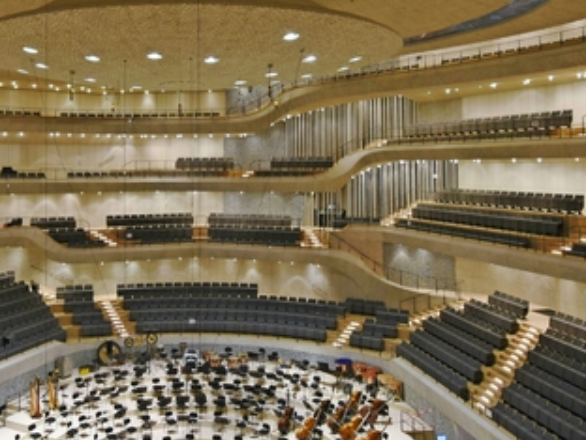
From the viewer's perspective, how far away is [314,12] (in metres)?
9.93

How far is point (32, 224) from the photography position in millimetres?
27346

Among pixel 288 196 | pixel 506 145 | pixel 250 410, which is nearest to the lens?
pixel 250 410

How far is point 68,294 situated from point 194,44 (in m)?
16.0

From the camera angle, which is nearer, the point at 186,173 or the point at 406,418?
the point at 406,418

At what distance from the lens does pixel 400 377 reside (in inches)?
832

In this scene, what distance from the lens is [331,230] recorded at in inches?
1146

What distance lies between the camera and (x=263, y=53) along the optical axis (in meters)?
13.6

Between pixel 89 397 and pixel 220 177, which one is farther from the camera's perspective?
pixel 220 177

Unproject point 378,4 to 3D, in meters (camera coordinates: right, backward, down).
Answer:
(2.27, -18.37, -5.89)

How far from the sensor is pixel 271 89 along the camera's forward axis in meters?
30.7

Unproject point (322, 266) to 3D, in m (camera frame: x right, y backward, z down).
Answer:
(1.06, -28.58, 1.84)

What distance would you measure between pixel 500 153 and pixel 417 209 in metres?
4.94

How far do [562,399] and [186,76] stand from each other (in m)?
11.5

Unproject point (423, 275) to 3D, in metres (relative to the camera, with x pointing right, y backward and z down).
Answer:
(4.82, -27.16, 2.03)

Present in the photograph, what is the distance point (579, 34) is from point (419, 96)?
6.56 metres

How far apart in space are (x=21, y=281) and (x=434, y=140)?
57.0 ft

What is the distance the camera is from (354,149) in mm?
31835

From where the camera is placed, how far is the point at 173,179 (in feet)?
95.6

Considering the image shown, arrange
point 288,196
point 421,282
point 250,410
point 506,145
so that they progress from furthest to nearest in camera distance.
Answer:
1. point 288,196
2. point 421,282
3. point 506,145
4. point 250,410

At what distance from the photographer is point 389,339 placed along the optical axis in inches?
900

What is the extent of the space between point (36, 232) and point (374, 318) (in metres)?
13.2
